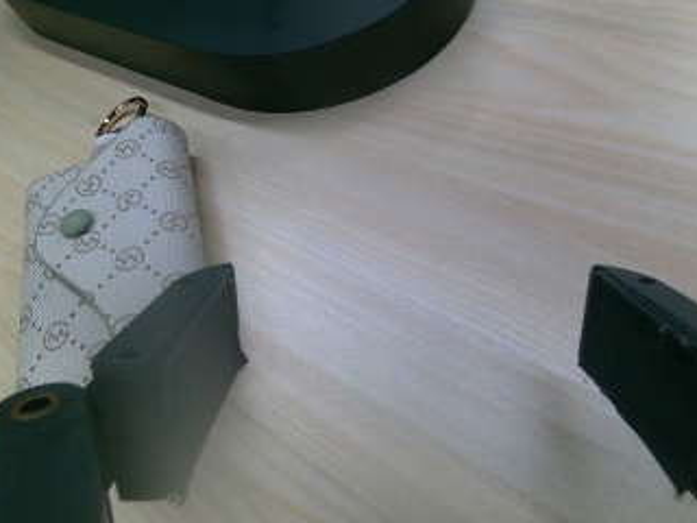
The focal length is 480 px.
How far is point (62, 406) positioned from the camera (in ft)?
0.208

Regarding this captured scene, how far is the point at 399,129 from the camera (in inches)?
7.16

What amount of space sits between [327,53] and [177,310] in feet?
0.416

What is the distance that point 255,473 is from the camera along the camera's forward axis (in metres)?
0.134

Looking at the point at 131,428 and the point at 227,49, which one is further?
the point at 227,49

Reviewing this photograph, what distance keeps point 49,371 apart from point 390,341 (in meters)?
0.100

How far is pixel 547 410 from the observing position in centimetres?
12.4

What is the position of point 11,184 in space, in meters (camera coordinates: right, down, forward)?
(-0.151, -0.035, 0.217)

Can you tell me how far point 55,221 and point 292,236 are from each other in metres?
0.077

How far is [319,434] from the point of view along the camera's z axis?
0.135 metres

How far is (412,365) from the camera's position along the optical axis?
5.45 inches

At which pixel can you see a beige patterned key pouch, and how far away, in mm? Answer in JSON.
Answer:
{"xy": [109, 249], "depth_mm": 149}

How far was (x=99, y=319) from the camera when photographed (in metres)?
0.143

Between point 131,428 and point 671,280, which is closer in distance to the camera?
point 131,428

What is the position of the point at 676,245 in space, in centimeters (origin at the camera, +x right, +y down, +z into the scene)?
(9.8, -0.5, 13.7)

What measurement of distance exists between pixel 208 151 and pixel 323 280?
8.3 centimetres

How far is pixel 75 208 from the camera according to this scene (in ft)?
0.526

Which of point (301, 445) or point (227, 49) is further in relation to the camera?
point (227, 49)
